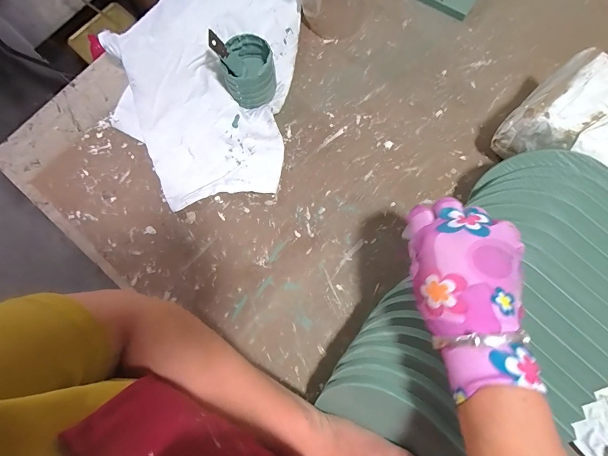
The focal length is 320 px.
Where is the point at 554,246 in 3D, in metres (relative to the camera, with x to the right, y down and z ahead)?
(0.244, 0.018, 0.316)

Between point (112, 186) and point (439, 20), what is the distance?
1.692 feet

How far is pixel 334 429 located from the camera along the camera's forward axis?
1.020 feet

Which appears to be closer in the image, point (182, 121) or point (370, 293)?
point (370, 293)

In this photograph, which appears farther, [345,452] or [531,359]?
[345,452]

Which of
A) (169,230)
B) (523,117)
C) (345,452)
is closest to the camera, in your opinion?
(345,452)

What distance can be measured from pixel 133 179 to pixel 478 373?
0.44 metres

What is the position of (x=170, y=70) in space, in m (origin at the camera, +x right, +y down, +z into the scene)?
(-0.181, -0.214, 0.437)

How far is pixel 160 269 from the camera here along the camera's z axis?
1.342ft

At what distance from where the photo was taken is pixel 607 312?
29.9 centimetres

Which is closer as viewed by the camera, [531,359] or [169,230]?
[531,359]

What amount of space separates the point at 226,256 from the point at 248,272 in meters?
0.03

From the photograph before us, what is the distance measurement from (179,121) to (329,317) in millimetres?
330

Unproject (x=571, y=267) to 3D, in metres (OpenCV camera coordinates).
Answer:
(0.258, 0.038, 0.312)

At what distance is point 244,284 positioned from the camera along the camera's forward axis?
40.2 cm

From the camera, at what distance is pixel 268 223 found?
16.47 inches

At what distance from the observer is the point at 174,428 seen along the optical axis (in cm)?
20.5

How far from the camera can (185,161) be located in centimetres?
42.9

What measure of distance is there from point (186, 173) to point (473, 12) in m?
0.47

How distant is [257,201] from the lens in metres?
0.42

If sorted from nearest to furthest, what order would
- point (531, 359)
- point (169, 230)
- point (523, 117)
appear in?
1. point (531, 359)
2. point (523, 117)
3. point (169, 230)

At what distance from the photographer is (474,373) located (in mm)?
208

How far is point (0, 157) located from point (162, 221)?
25.6 cm
